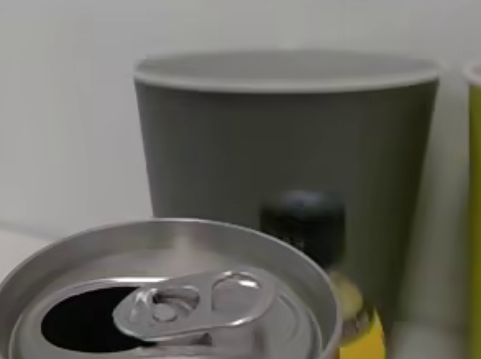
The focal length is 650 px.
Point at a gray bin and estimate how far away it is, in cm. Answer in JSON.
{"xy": [225, 136], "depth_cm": 34.4}
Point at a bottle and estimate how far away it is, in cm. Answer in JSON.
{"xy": [316, 223], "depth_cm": 21.4}
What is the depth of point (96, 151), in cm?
64.9
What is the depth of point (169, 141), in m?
0.374
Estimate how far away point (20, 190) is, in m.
0.724
